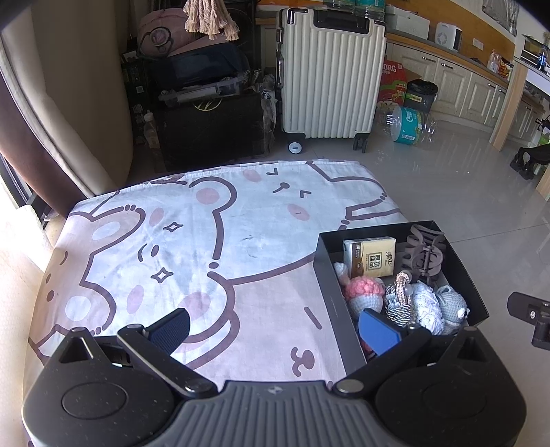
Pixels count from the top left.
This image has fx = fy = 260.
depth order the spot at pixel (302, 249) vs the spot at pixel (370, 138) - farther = The spot at pixel (370, 138)
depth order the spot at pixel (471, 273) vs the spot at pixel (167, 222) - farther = The spot at pixel (471, 273)
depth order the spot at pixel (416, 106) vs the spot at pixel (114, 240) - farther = The spot at pixel (416, 106)
